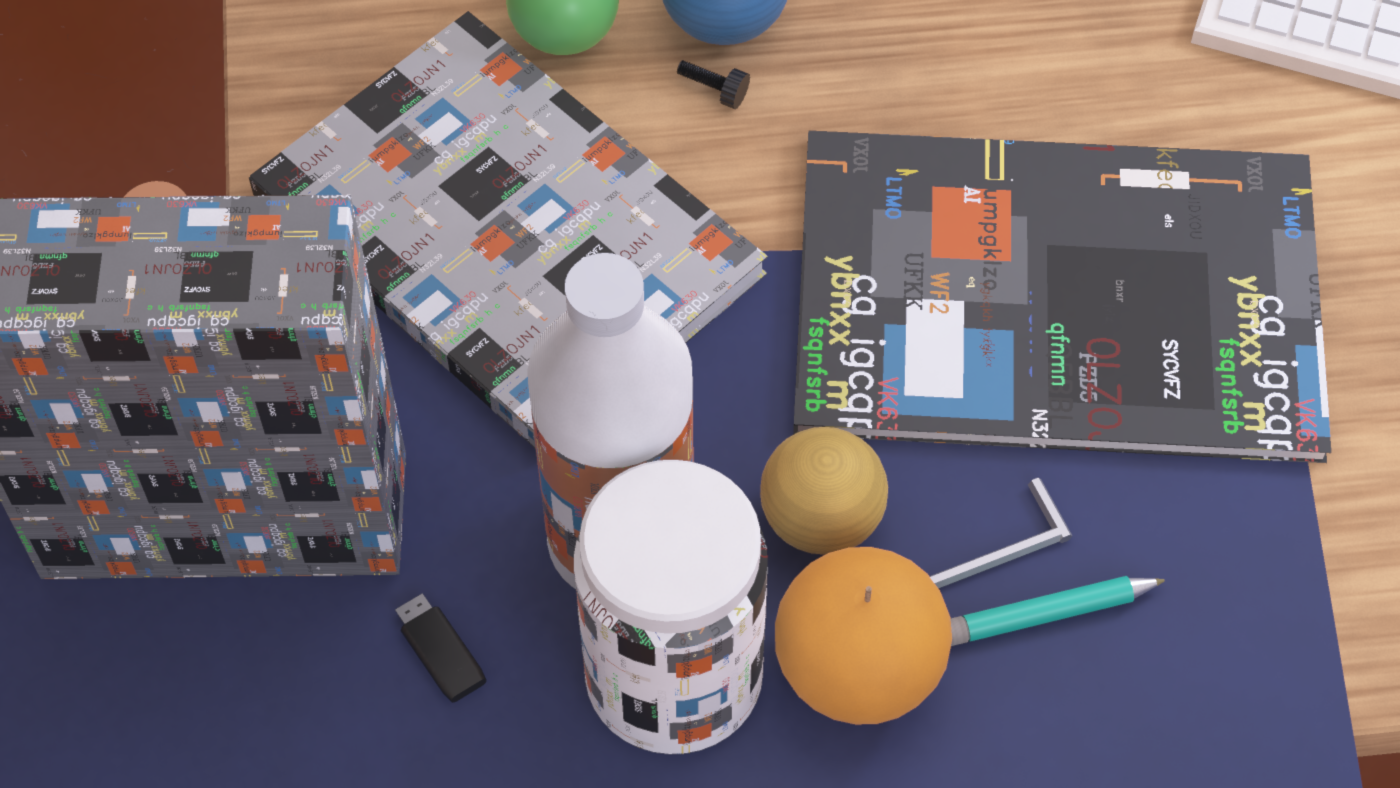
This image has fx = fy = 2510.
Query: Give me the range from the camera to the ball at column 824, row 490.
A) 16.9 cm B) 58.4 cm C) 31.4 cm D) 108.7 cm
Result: D) 108.7 cm
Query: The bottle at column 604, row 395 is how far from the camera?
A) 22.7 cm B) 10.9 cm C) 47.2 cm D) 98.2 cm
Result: D) 98.2 cm
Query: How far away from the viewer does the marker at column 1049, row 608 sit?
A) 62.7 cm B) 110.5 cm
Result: B) 110.5 cm
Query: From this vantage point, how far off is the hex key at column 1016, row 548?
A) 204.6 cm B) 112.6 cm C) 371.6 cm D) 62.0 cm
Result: B) 112.6 cm
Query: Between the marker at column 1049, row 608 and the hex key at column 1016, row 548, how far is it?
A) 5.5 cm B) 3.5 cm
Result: B) 3.5 cm
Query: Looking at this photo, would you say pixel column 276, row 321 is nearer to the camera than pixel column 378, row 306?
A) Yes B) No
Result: A) Yes
